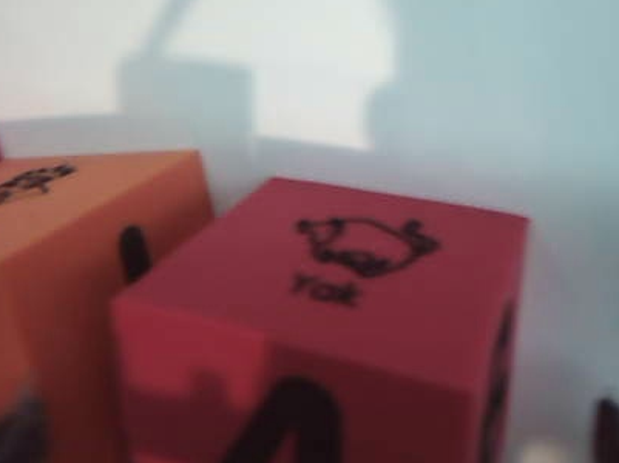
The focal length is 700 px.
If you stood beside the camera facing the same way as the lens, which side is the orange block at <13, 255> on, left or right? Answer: left
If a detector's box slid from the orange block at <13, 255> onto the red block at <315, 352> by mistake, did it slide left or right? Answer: right
